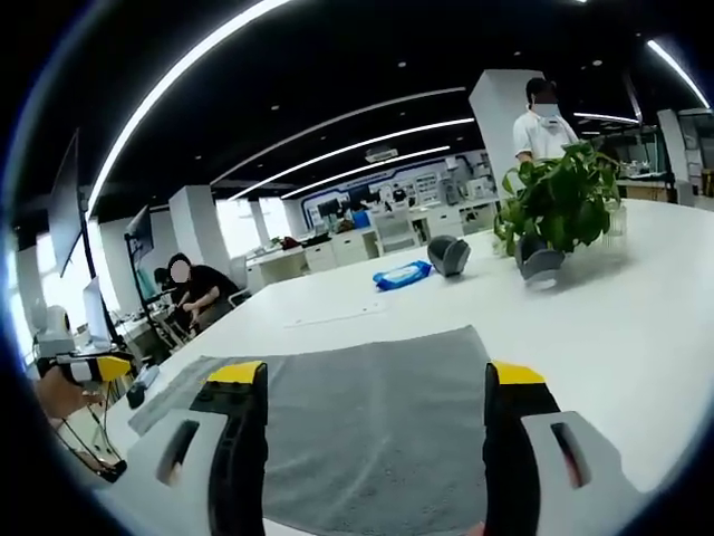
How far back from the spot at pixel (358,411) is the spot at pixel (460,268) along the optical axis?
(a) 0.34 m
(b) 0.50 m
(c) 0.23 m
=> (a) 0.34 m
How far back from the spot at pixel (209,323) is the spot at pixel (187,217) along the optical axis?
(a) 1.97 m
(b) 3.33 m
=> (a) 1.97 m
How far back from the spot at pixel (305,448) is the spot at pixel (288,140) along the optical axis?
(a) 7.08 m
(b) 3.72 m
(c) 1.03 m
(d) 1.96 m
=> (b) 3.72 m
What's farther from the viewpoint: the towel near (368,430) or the spot at pixel (300,134)?
(a) the spot at pixel (300,134)
(b) the towel near (368,430)
=> (a) the spot at pixel (300,134)
